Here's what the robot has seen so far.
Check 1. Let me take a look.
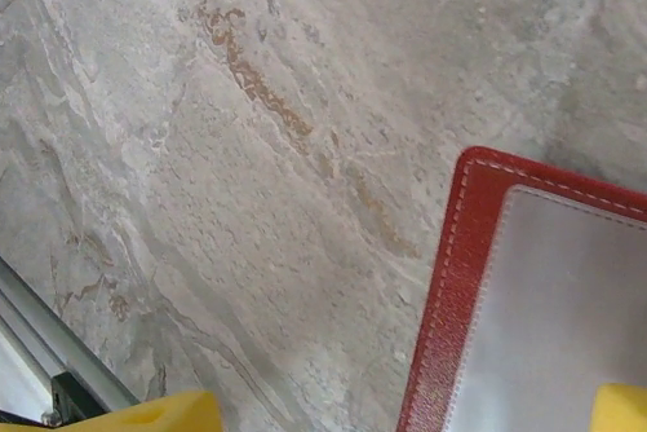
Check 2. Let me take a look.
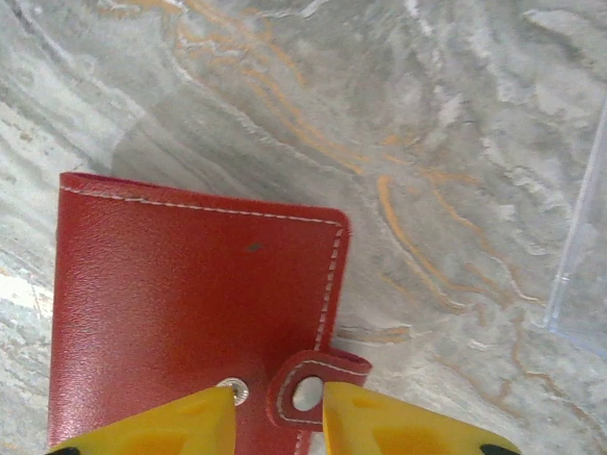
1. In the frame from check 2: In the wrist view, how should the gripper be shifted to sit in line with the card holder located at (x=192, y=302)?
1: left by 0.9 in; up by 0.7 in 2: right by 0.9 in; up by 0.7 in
1
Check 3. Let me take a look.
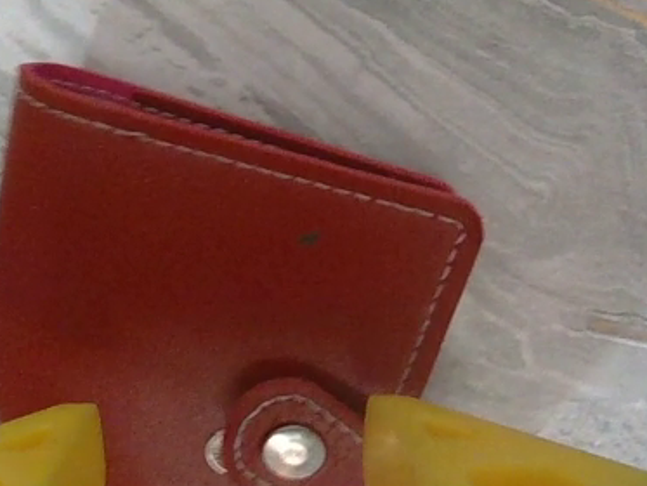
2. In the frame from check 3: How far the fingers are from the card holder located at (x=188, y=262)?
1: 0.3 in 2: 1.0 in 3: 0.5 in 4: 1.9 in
2
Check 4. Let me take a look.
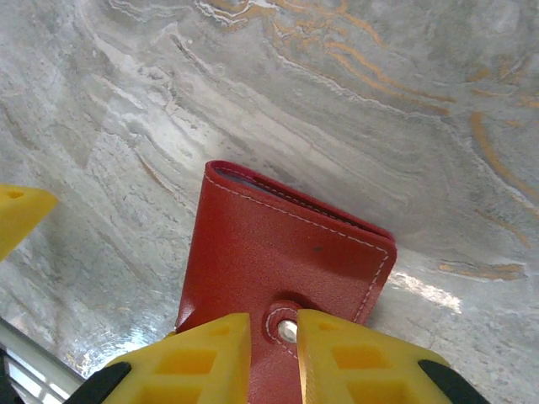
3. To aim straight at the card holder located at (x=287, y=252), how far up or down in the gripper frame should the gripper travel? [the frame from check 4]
Up by 0.3 in
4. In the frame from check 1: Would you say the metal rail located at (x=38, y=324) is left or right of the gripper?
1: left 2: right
1
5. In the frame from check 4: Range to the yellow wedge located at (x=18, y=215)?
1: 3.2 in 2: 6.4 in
2
